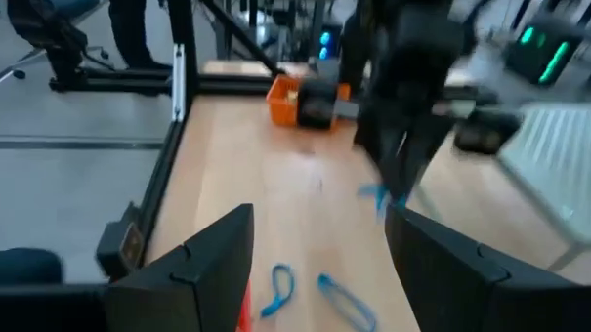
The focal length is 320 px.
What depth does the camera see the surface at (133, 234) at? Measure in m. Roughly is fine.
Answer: 0.35 meters
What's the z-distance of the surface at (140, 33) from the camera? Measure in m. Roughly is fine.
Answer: 2.15 meters
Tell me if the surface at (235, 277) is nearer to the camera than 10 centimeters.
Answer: yes
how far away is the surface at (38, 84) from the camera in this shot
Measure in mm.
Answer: 2285 millimeters
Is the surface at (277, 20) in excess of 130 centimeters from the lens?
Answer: yes
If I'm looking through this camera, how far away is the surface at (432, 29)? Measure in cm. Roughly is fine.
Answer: 23 centimeters
